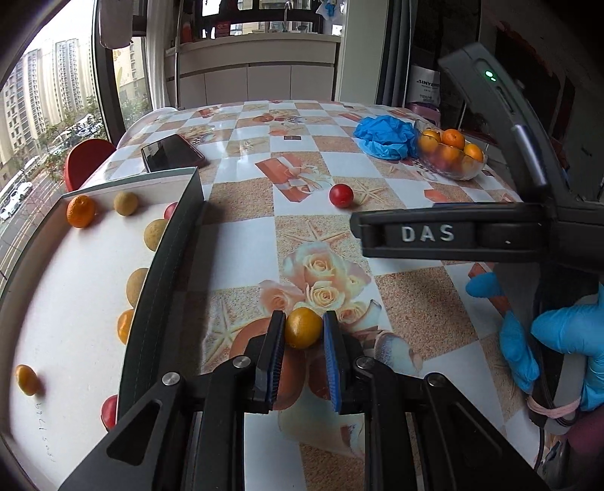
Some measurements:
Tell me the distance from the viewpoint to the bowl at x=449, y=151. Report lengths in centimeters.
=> 23.2 cm
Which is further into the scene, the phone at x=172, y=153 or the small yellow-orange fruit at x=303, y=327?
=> the phone
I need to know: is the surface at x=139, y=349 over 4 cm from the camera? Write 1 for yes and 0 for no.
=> 1
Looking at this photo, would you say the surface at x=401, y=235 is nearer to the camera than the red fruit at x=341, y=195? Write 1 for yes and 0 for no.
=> 1
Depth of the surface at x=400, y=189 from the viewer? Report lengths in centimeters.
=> 23.4 cm
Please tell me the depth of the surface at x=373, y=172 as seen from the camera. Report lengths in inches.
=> 10.0 in
